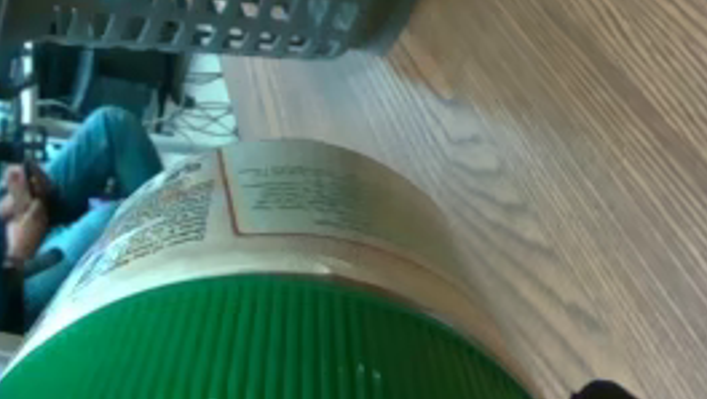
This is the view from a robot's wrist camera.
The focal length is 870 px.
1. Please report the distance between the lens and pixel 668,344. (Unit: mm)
383
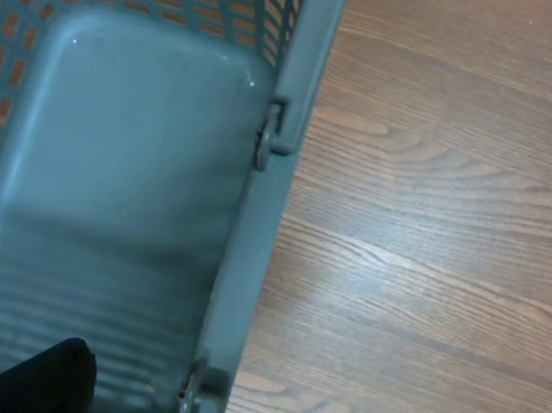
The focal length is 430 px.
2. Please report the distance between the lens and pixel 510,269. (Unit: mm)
418
